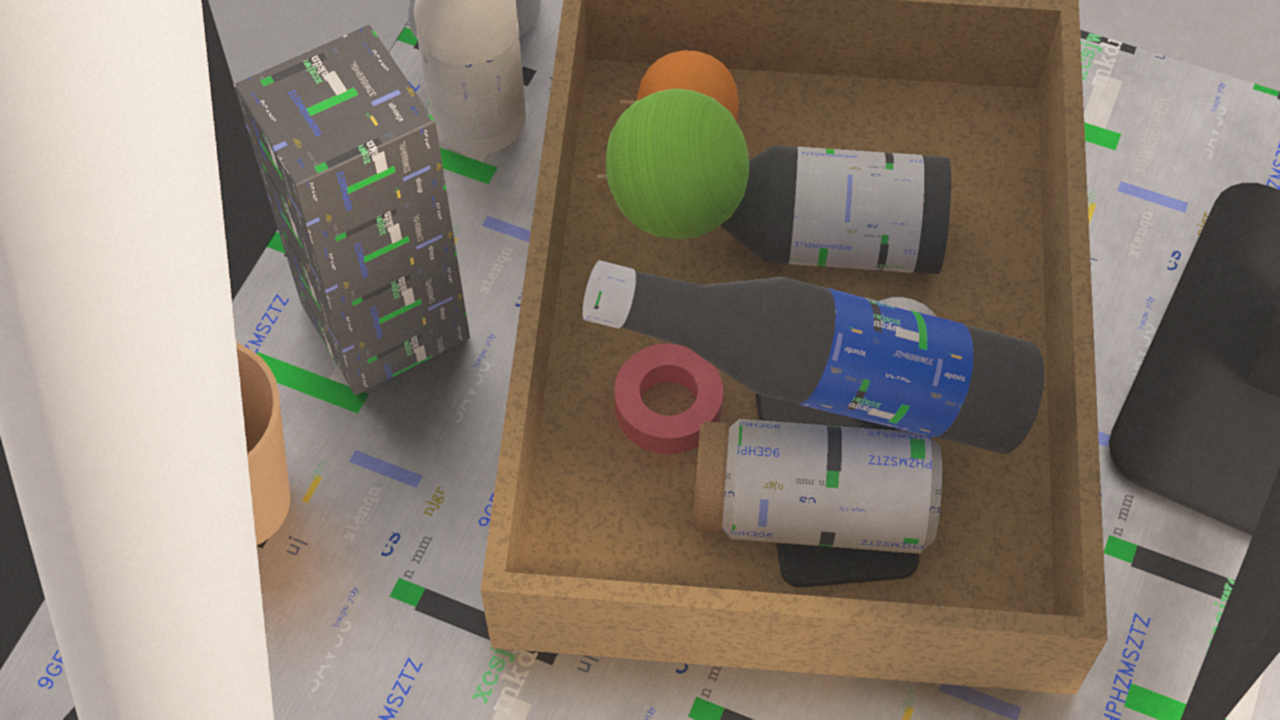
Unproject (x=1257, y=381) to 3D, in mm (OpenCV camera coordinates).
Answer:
(339, 12, 1008)

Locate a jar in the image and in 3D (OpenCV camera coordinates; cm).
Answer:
(818, 485), at (9.0, 6.3, 92.5)

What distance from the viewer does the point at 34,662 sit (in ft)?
3.103

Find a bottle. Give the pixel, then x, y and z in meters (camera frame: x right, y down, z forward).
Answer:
(837,352), at (0.096, -0.004, 0.895)

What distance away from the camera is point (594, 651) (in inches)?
37.06

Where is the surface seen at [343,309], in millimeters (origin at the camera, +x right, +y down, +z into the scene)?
(-154, -26, 951)

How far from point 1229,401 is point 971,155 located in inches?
8.41

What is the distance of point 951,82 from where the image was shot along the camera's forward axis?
1131mm

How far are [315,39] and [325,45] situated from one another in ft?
4.688

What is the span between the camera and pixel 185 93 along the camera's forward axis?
1.394ft

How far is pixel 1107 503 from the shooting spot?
99.0 cm

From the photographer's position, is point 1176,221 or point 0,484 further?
point 0,484

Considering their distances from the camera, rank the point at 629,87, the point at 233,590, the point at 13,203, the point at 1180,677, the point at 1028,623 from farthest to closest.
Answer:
the point at 629,87
the point at 1180,677
the point at 1028,623
the point at 233,590
the point at 13,203

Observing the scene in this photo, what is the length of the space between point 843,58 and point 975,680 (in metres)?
0.398

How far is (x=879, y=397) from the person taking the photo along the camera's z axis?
2.977 ft

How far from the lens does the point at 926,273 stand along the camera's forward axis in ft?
3.480

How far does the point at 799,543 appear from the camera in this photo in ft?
3.117

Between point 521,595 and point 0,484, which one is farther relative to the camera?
point 0,484

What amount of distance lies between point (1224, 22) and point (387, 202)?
1.665 metres
